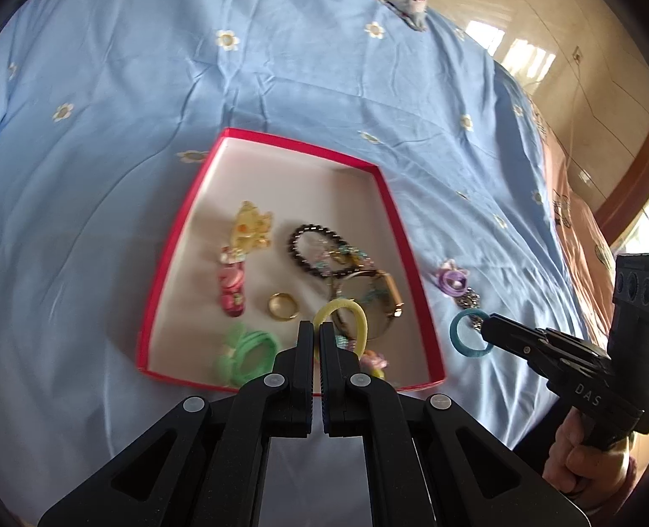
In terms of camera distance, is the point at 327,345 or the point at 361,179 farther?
the point at 361,179

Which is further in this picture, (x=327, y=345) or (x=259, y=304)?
(x=259, y=304)

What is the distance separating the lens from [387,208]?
0.300 m

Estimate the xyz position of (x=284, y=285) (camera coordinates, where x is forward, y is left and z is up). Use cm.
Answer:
(20.7, 3.2, -1.8)

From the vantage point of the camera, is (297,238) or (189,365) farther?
(297,238)

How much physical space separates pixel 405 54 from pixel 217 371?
0.681m

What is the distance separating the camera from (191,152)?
0.270 meters

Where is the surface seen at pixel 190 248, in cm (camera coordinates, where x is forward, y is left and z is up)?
(19.3, 10.9, 1.2)

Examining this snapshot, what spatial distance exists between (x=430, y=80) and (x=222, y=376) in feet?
2.290

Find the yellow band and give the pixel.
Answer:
(343, 304)

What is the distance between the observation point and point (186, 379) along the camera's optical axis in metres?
0.135

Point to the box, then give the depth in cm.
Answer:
[394, 222], 28.2 cm

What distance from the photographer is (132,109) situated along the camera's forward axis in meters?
0.281

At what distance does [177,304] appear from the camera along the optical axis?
0.162 meters

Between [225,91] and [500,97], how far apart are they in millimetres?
815

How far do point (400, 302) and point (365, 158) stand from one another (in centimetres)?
25.2

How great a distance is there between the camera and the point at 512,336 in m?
0.139

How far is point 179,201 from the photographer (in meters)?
0.210

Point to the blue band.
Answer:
(454, 333)

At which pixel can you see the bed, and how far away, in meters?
(116, 155), 0.226 meters

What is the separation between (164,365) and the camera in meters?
0.134
